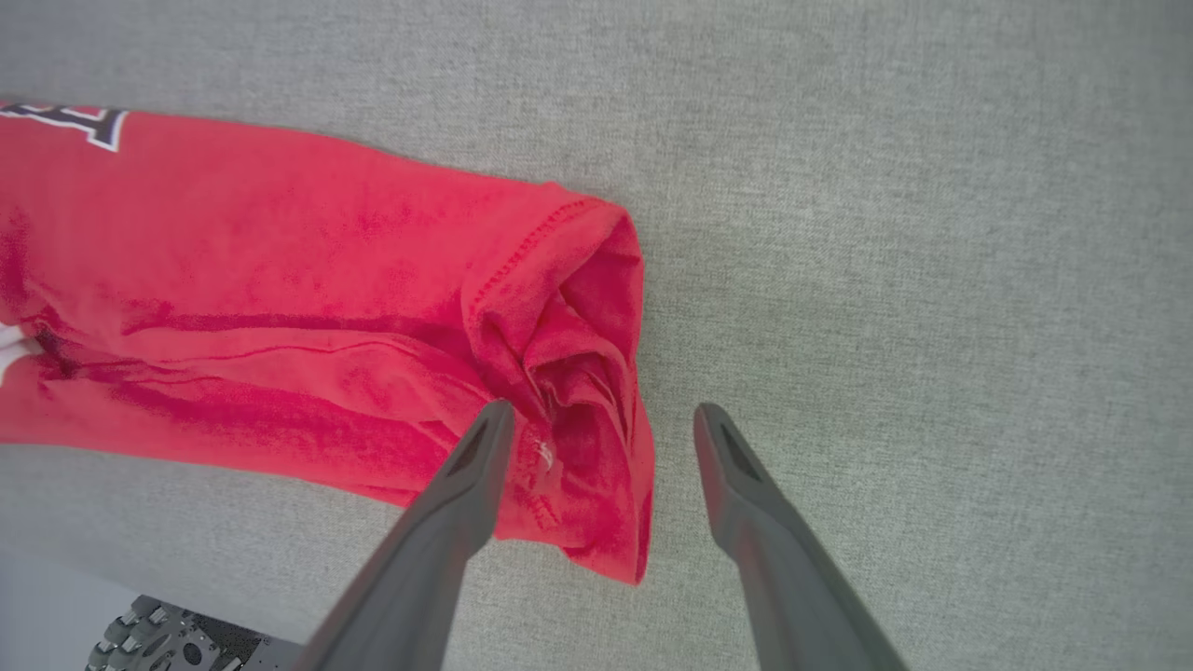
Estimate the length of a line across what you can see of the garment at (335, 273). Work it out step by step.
Physical size ≈ 12.4 cm
Edges: (294, 476), (362, 147)
Size in pixels = sqrt((362 - 294)^2 + (476 - 147)^2) = 336 px
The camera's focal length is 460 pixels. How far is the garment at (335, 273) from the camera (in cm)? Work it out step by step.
Depth = focal length * physical size / size in pixels = 460 * 12.4 / 336 = 17.0 cm
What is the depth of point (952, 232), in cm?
14.3
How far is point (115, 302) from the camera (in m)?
0.175
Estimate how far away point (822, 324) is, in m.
0.149
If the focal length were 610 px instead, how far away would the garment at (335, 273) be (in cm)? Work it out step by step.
Depth = focal length * physical size / size in pixels = 610 * 12.4 / 336 = 22.5 cm
